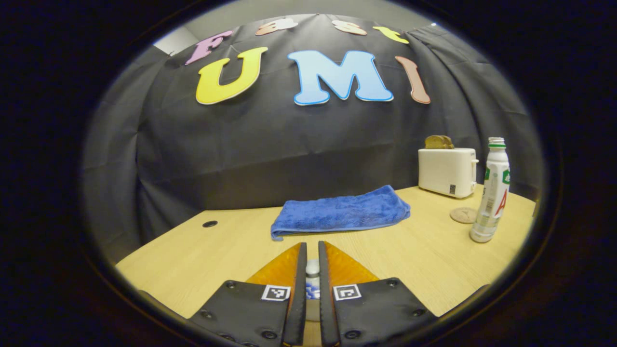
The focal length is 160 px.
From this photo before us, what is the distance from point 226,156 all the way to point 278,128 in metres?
0.231

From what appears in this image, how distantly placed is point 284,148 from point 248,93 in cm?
29.6

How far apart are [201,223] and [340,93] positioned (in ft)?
2.455

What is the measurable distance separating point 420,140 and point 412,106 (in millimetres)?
172

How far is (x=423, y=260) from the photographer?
0.549ft

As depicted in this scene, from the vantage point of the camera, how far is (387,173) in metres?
0.529

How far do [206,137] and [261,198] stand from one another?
36.8cm

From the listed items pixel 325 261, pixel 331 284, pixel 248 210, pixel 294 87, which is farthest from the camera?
pixel 248 210

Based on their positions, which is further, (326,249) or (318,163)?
(318,163)

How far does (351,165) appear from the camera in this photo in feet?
1.720

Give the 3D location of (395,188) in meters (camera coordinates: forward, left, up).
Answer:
(0.542, -0.340, -0.049)

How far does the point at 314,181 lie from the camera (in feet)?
1.764

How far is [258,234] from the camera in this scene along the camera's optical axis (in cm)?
36.7

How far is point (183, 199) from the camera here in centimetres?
56.6

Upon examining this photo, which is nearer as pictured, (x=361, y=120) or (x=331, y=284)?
(x=331, y=284)

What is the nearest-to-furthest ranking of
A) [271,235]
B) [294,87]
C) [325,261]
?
[325,261], [271,235], [294,87]

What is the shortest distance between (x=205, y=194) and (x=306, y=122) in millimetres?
537

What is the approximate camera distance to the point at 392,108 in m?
0.483

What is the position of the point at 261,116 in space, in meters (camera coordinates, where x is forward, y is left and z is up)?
(0.496, 0.170, 0.251)

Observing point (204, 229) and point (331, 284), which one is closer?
point (331, 284)

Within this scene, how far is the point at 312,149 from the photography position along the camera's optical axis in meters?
0.515

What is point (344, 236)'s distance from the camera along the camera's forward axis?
12.29 inches

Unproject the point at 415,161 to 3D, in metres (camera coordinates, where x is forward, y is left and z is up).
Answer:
(0.518, -0.435, 0.075)
